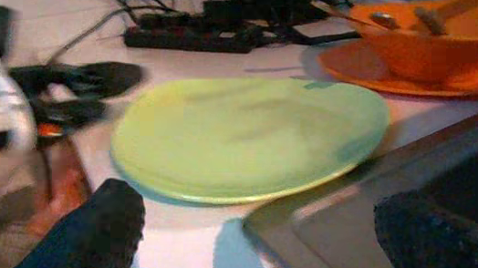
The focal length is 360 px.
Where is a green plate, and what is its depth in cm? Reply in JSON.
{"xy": [200, 140], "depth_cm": 30.4}
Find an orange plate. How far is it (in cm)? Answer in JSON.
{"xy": [339, 58], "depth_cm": 42.4}
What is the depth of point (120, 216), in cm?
8.5
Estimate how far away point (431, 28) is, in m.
0.30
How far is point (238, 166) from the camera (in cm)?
26.1
